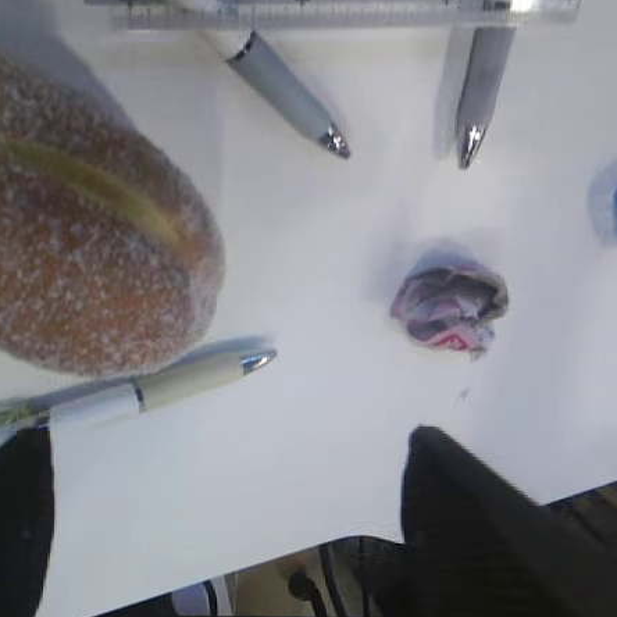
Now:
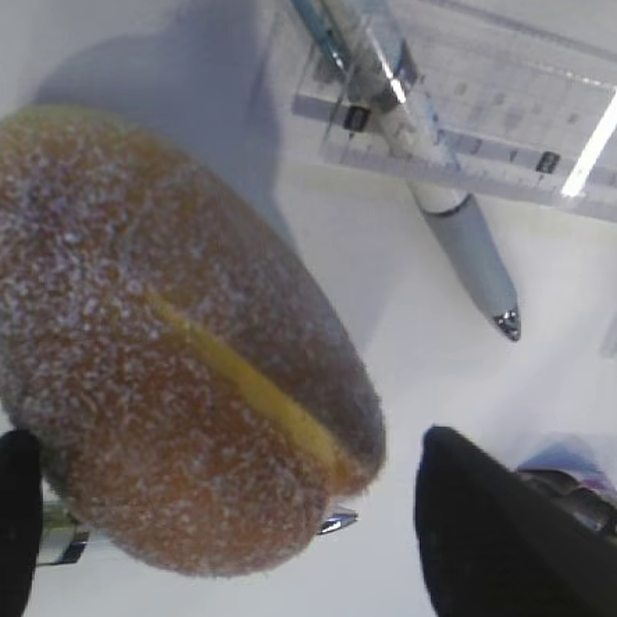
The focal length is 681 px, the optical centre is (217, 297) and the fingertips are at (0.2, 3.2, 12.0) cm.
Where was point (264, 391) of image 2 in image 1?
[82, 172]
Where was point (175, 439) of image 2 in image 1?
[29, 226]
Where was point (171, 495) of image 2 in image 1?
[49, 277]
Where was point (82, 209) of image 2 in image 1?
out of view
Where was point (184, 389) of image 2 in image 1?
[19, 186]
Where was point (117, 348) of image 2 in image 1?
out of view
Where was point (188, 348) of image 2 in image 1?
[12, 158]
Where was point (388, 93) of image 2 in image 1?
out of view
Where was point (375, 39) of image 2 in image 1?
out of view
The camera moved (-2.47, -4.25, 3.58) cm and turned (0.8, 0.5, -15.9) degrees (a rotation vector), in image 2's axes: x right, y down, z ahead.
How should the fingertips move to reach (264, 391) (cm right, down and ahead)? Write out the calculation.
Same point in image 1: (82, 172)
Lens distortion: small
Without the rotation = (82, 172) rotated by (-0.8, -0.5, 15.9) degrees = (114, 149)
Shift in y = 149 - 391 = -242 px
Pixels from centre = 149 - 297 = -148 px
Depth = (focal length * move down - pixels from centre * move ahead) / shift = (681 * (-4.25) - (-148) * 3.58) / (-242) = (-2894.25 - (-529.84)) / (-242) = -2364.41 / (-242) = 9.8 cm
Right of the camera = (x - centre x) * depth / focal length = (264 - 217) * 9.8 / 681 = 0.7 cm
Down from the camera = (y - centre y) * depth / focal length = (391 - 297) * 9.8 / 681 = 1.4 cm
Offset = (right, down, depth) - fingertips = (0.7, 1.4, 9.8) - (0.2, 3.2, 12.0) = (0.5, -1.8, -2.2) cm
If I closed now, would that point be between the fingertips? no
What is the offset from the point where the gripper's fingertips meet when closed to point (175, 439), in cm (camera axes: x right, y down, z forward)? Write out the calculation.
Same point in image 1: (29, 226)
Lens distortion: small
Without the rotation = (29, 226) rotated by (-0.8, -0.5, 15.9) degrees = (48, 186)
Shift in y = 186 - 439 = -253 px
Pixels from centre = 186 - 297 = -111 px
Depth = (focal length * move down - pixels from centre * move ahead) / shift = (681 * (-4.25) - (-111) * 3.58) / (-253) = (-2894.25 - (-397.38)) / (-253) = -2496.87 / (-253) = 9.9 cm
Right of the camera = (x - centre x) * depth / focal length = (175 - 217) * 9.9 / 681 = -0.6 cm
Down from the camera = (y - centre y) * depth / focal length = (439 - 297) * 9.9 / 681 = 2.1 cm
Offset = (right, down, depth) - fingertips = (-0.6, 2.1, 9.9) - (0.2, 3.2, 12.0) = (-0.8, -1.1, -2.1) cm
If I closed now, would that point be between the fingertips? no
